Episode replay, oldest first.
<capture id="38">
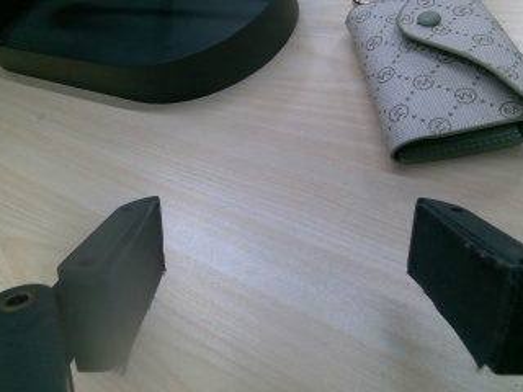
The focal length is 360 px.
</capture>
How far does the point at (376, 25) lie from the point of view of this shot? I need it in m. approximately 0.186 metres
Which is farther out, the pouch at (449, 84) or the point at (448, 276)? the pouch at (449, 84)
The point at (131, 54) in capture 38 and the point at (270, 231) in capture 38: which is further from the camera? the point at (131, 54) in capture 38
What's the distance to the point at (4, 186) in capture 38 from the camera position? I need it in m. approximately 0.214 metres
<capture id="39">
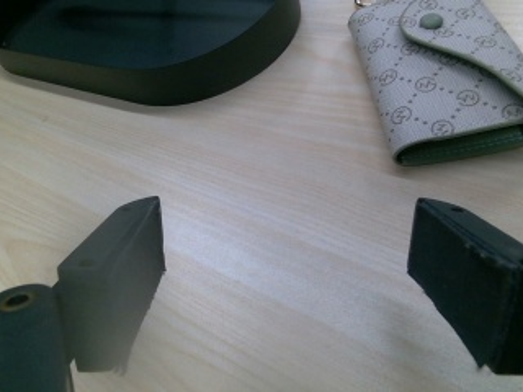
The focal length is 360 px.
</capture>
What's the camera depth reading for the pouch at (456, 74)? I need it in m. approximately 0.157 metres
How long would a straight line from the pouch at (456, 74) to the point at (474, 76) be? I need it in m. approximately 0.007 metres
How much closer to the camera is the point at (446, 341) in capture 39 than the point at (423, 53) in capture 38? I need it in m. 0.042 metres
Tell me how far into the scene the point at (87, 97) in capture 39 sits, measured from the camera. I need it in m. approximately 0.249 metres
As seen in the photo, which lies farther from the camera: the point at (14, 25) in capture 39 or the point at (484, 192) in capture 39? the point at (14, 25) in capture 39
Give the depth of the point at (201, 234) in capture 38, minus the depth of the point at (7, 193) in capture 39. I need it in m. -0.047 metres
